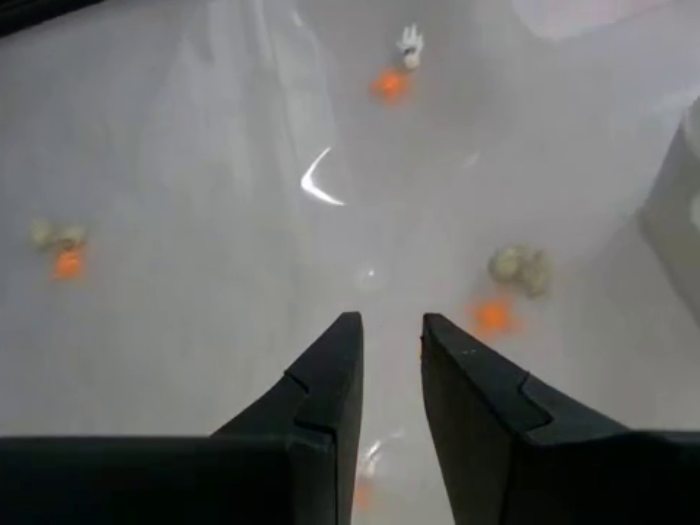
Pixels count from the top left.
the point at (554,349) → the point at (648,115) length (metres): 0.16
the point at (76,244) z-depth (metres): 0.34
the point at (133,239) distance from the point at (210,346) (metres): 0.11
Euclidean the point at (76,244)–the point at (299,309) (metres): 0.18
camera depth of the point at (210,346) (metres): 0.29
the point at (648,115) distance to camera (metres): 0.29
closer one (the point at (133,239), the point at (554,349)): point at (554,349)
